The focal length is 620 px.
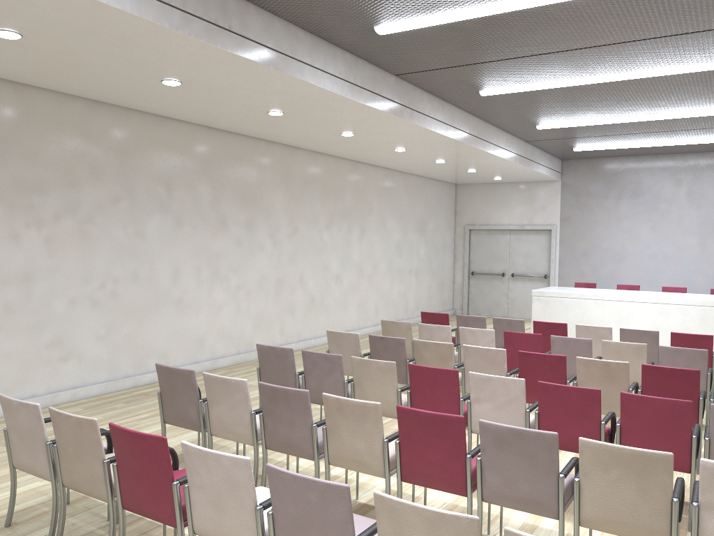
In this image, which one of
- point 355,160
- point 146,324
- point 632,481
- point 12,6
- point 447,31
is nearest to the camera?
point 632,481

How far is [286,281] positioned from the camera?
10.5 meters

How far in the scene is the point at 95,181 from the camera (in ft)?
24.1

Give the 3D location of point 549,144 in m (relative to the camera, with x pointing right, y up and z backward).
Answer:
(4.02, 2.58, -12.89)

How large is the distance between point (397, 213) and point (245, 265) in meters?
5.09

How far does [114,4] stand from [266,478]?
3.70 metres

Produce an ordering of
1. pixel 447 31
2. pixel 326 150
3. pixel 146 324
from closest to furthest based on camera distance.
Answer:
pixel 447 31
pixel 146 324
pixel 326 150

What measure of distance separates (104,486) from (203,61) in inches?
147

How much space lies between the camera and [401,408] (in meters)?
3.80

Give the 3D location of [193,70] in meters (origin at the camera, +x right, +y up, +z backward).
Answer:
(-1.56, 1.89, -5.91)

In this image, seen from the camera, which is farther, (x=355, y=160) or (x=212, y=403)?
(x=355, y=160)

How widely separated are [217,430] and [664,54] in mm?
6022

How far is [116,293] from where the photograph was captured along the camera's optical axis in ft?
25.1

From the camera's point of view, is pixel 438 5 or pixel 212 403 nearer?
pixel 212 403

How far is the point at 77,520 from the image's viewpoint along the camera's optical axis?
4126 millimetres

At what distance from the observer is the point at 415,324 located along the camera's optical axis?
14439 millimetres

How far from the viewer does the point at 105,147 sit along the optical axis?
745cm

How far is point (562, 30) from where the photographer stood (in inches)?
238

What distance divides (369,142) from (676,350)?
18.1 feet

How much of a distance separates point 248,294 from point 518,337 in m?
4.42

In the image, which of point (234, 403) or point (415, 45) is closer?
point (234, 403)

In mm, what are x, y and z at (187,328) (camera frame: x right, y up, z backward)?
(-2372, -838, -8674)

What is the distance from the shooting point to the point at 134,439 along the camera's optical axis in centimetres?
321
